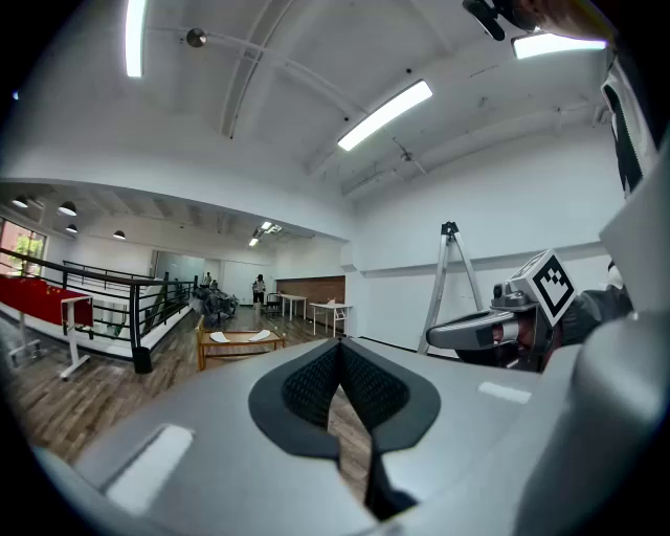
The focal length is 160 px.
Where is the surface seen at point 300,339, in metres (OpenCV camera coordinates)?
(-0.740, 1.618, 3.058)

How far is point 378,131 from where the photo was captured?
6.181 ft

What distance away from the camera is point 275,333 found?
4.435 ft

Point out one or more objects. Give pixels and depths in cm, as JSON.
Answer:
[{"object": "wooden three-tier shelf", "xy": [239, 344], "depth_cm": 98.0}, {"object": "white slippers", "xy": [219, 336], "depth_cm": 99.6}]

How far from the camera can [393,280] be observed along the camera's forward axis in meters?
2.760

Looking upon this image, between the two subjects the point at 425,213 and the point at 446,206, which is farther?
the point at 425,213

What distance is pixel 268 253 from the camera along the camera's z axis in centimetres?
680.1

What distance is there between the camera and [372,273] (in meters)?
3.135

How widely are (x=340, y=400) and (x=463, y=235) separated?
253.7 centimetres

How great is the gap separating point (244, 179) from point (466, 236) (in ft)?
10.933

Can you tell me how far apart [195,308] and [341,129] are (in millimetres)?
4558

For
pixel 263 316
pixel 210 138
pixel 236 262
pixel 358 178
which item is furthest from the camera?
pixel 236 262

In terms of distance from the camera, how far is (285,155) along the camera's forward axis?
2.494 metres

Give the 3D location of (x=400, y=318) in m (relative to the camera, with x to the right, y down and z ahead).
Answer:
(1.113, 0.982, 2.545)

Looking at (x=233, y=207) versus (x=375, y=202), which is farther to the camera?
(x=375, y=202)

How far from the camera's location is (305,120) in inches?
72.34

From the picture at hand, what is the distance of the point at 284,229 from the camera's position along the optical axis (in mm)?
4551

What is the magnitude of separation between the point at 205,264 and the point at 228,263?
121.3cm
